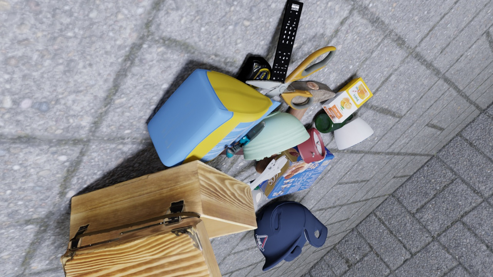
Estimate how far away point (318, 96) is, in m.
0.883
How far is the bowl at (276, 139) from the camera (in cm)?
76.3
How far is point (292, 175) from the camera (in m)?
1.046
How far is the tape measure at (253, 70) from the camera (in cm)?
66.0
